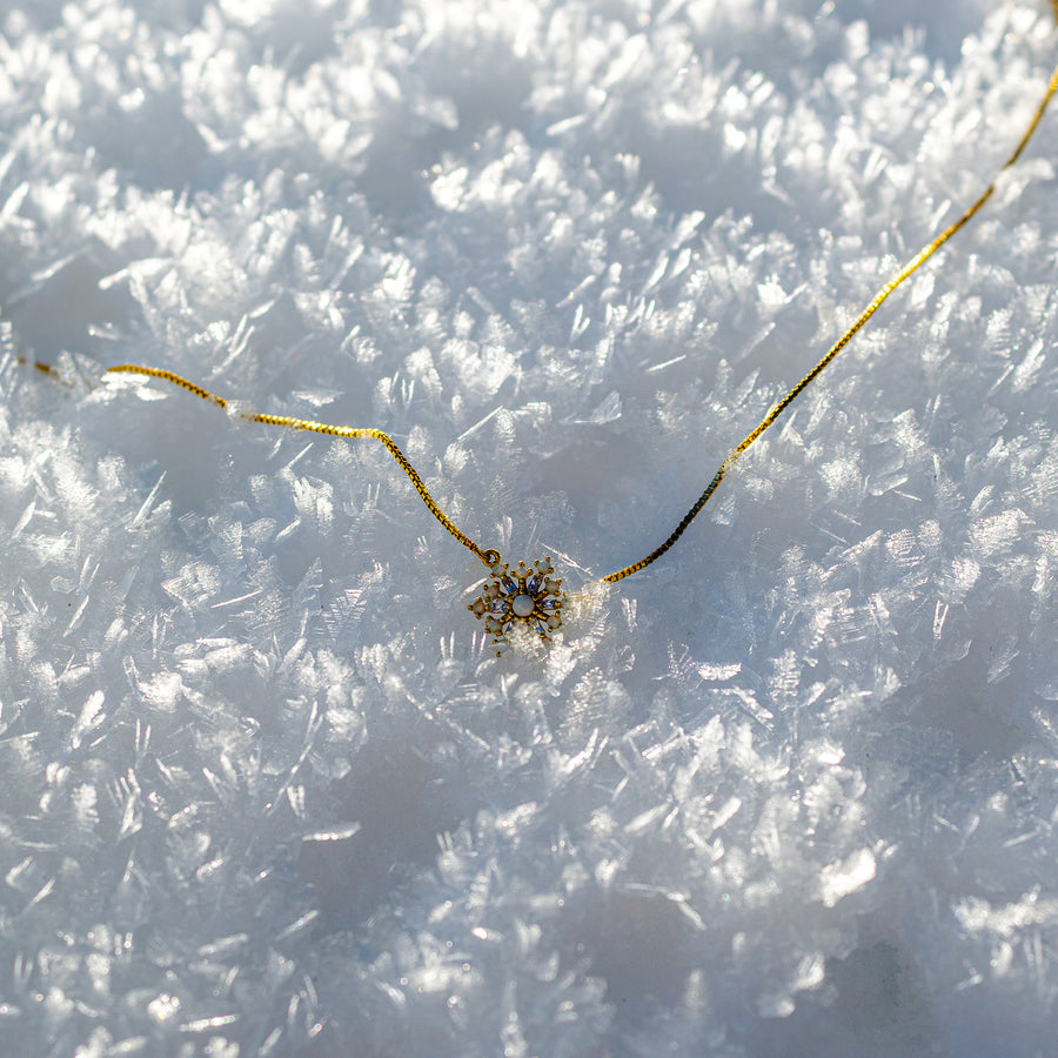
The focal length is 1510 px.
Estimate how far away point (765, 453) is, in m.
0.18
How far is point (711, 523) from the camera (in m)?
0.18
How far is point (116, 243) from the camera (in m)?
0.20
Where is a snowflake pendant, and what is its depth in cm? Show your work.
Pixel: (521, 600)
Edges: (471, 613), (561, 589)
Size in pixels = sqrt((561 - 471)^2 + (613 - 589)^2) = 93 px
Actual size ≈ 1.1 cm
Depth = focal length * actual size / size in pixels = 1510 * 1.1 / 93 = 17.9 cm
